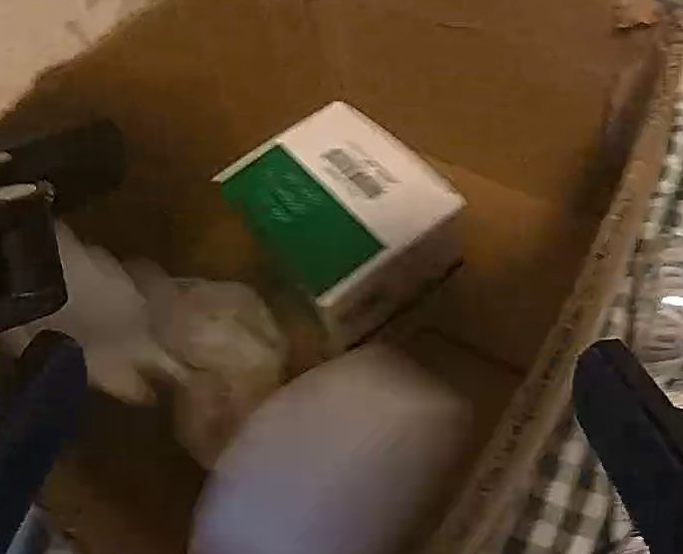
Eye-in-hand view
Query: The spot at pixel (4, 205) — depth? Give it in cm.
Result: I'd estimate 8.1 cm.
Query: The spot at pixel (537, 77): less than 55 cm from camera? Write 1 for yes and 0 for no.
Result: 1
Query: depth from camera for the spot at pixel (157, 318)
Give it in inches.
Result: 10.9 in.
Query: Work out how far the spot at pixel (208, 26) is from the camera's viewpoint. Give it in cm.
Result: It's 29.7 cm away.
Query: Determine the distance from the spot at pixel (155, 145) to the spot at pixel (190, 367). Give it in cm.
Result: Approximately 11.4 cm.
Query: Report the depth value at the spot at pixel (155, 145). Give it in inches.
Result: The spot at pixel (155, 145) sits about 11.9 in away.
